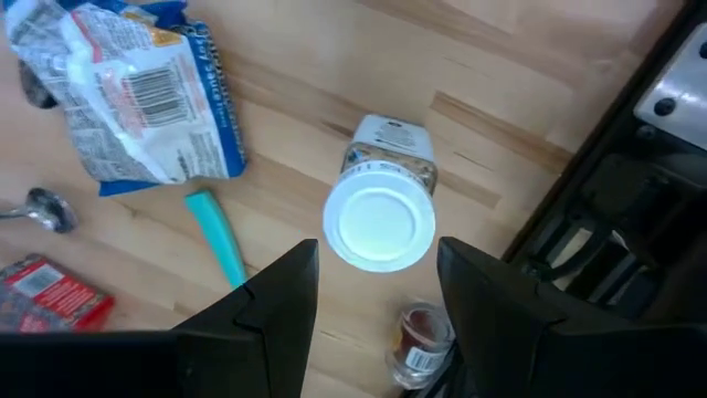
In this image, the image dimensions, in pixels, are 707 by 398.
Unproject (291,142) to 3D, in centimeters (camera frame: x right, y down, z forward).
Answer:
(-4.1, -3.8, 24.6)

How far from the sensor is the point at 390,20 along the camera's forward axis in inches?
8.15

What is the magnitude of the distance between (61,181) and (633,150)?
0.39m

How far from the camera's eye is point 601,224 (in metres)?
0.18

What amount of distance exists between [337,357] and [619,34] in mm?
309

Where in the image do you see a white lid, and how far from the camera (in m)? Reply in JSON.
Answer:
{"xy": [379, 228], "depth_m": 0.141}

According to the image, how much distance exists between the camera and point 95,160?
0.22 m

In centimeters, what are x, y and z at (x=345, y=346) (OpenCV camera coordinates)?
(-0.6, 13.1, 31.5)

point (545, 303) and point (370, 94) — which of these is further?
point (370, 94)

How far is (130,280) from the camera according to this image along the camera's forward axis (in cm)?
31.8

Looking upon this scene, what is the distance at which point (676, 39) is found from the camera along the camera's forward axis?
0.589ft

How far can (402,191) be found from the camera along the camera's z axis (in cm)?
13.4

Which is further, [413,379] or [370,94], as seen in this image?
[413,379]

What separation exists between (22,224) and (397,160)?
34.6cm

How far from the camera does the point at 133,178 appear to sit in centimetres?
22.8

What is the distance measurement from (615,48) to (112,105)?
277mm

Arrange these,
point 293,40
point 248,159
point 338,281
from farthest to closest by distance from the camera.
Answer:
point 338,281 → point 248,159 → point 293,40

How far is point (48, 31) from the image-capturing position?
186 mm
